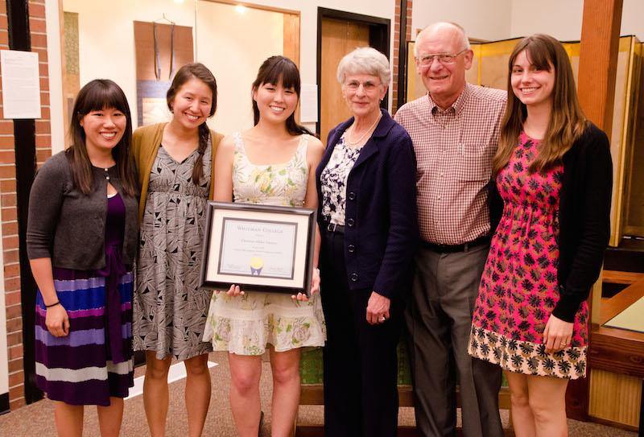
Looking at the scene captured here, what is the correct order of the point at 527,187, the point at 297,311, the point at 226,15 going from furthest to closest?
1. the point at 226,15
2. the point at 297,311
3. the point at 527,187

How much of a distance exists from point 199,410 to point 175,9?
3.06 m

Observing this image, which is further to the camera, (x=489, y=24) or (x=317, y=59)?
(x=489, y=24)

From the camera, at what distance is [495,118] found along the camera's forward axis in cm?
210

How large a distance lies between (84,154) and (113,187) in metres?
0.16

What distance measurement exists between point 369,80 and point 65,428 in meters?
1.79

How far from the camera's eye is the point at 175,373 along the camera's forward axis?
11.5 ft

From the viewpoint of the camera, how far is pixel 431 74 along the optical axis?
84.4 inches

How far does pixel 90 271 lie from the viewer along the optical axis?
206 cm

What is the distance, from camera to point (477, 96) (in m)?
2.15

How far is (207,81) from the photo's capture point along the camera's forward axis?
224 centimetres

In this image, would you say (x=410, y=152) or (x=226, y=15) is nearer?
(x=410, y=152)

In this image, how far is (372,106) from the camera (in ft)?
6.80

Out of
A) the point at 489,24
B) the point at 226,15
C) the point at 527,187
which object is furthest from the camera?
the point at 489,24

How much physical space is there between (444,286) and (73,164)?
58.6 inches

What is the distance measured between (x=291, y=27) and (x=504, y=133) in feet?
10.2

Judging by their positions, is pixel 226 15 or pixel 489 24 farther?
pixel 489 24

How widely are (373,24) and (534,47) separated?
12.2 feet

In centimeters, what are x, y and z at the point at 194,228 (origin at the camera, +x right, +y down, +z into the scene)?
(-52, 4, 224)

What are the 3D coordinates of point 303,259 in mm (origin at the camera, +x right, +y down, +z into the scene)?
(-70, 152, 2016)

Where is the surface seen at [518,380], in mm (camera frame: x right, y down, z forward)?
(699, 575, 1933)

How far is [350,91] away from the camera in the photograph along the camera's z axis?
2080 millimetres

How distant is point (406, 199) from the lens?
1988mm
